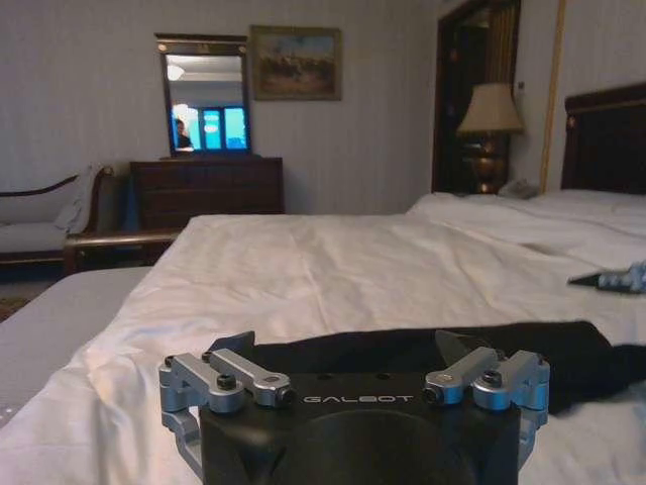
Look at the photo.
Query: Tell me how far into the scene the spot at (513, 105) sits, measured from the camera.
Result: 259 cm
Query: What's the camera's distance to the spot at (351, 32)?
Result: 360 cm
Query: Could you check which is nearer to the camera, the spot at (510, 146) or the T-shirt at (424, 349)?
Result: the T-shirt at (424, 349)
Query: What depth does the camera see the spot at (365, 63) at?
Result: 368 cm
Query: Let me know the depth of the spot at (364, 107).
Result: 377 cm
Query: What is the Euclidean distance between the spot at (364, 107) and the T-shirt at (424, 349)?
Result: 354 cm
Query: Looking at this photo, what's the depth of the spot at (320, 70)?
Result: 360 cm
